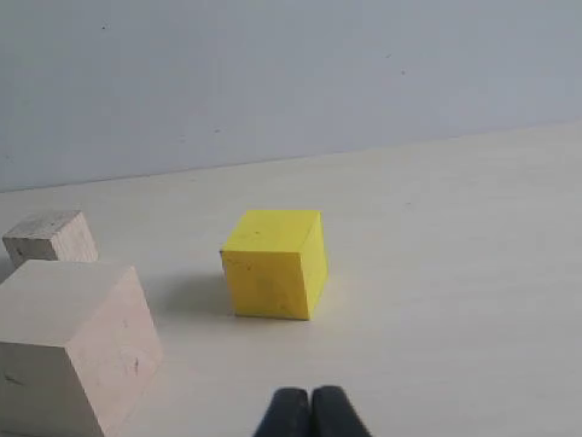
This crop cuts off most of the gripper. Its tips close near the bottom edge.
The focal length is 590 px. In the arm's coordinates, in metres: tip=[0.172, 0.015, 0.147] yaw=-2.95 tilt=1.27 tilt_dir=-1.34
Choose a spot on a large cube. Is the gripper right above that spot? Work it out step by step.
Large cube: pixel (58, 350)
Going straight down, the gripper lands: below the picture
Offset right in the picture ≈ -0.144 m
Offset up in the picture ≈ 0.151 m
Picture right, in the arm's axes = (cos(yaw), sin(yaw)) = (cos(-2.95), sin(-2.95)) = (-0.982, -0.190)
Picture up, in the arm's axes = (-sin(yaw), cos(yaw)) = (0.190, -0.982)
Move = offset right · picture right + offset up · picture up = -0.144 · (-0.982, -0.190) + 0.151 · (0.190, -0.982) = (0.170, -0.121) m
New position = tip + move = (0.172, 0.015) + (0.170, -0.121) = (0.342, -0.106) m
Distance to move = √(0.170² + (-0.121)²) = 0.209 m
Lined up (within 0.02 m)? 0.209 ≥ 0.02, so no
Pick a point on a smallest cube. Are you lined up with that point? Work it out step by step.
Smallest cube: pixel (53, 236)
Going straight down, the gripper lands: below the picture
Offset right in the picture ≈ -0.223 m
Offset up in the picture ≈ 0.332 m
Picture right, in the arm's axes = (cos(yaw), sin(yaw)) = (cos(-2.95), sin(-2.95)) = (-0.982, -0.190)
Picture up, in the arm's axes = (-sin(yaw), cos(yaw)) = (0.190, -0.982)
Move = offset right · picture right + offset up · picture up = -0.223 · (-0.982, -0.190) + 0.332 · (0.190, -0.982) = (0.282, -0.284) m
New position = tip + move = (0.172, 0.015) + (0.282, -0.284) = (0.454, -0.269) m
Distance to move = √(0.282² + (-0.284)²) = 0.400 m
Lined up (within 0.02 m)? 0.400 ≥ 0.02, so no
